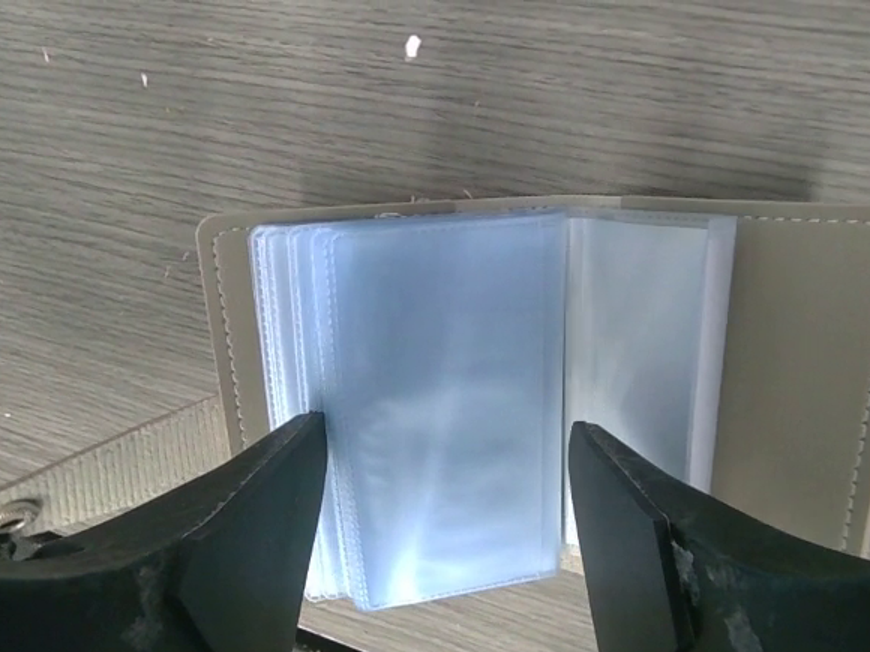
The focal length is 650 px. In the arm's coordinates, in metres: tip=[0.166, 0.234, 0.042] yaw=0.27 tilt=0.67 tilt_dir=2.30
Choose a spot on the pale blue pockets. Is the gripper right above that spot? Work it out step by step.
Pale blue pockets: at (446, 375)
Spot straight below the gripper: (441, 435)
Gap right in the image: about 0.001 m
Gap up in the image: about 0.014 m
Image right, in the arm's axes = (cos(yaw), sin(yaw)) = (cos(0.27), sin(0.27)) = (0.964, 0.267)
Image up, in the arm's axes = (-sin(yaw), cos(yaw)) = (-0.267, 0.964)
Move = gap right * image right + gap up * image up = 0.001 * (0.964, 0.267) + 0.014 * (-0.267, 0.964) = (-0.003, 0.014) m
Goal = tip + move = (0.166, 0.234) + (-0.003, 0.014) = (0.163, 0.248) m
Distance to move = sqrt((-0.003)^2 + 0.014^2) = 0.014 m
Lined up (within 0.02 m)? 0.014 < 0.02, so yes
